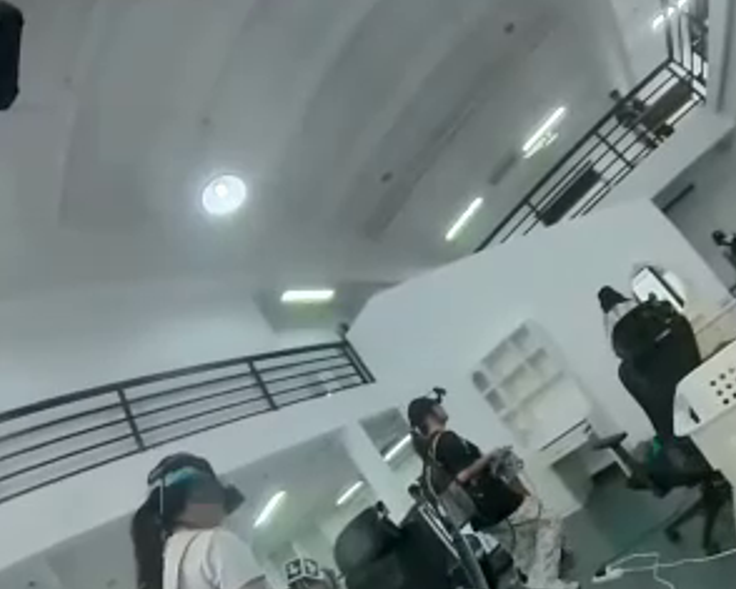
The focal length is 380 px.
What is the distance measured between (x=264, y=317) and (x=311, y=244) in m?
1.685

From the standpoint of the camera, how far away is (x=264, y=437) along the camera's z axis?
160.29 inches

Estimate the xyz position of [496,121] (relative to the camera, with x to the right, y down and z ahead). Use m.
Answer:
(2.143, -3.256, 6.771)

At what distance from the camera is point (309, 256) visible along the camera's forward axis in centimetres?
705.4

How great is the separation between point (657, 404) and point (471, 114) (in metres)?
6.365

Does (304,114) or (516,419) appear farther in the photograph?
(304,114)

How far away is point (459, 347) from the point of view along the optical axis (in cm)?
427.3

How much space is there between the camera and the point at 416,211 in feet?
25.046

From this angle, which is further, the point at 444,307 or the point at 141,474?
the point at 444,307

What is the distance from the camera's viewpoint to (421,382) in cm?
460.6

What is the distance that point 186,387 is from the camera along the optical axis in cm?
421.0

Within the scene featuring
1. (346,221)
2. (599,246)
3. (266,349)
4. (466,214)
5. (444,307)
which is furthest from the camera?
(466,214)

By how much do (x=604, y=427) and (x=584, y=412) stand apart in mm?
259

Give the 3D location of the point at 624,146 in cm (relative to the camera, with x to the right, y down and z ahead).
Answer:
(334.8, -230.3, 460.4)

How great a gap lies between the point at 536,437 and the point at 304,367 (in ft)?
10.318

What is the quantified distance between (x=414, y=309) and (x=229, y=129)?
10.661 ft

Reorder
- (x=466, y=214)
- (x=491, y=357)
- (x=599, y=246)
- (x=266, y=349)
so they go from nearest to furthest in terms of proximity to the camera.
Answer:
(x=599, y=246), (x=491, y=357), (x=266, y=349), (x=466, y=214)

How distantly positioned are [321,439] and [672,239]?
432.2cm

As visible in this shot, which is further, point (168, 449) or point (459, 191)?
point (459, 191)

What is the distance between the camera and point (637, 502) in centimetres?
207.2

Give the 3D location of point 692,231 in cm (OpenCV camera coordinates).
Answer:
(428.1, -117.6, 413.4)

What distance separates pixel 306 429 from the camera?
4305 mm

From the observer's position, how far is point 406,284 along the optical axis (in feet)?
16.185
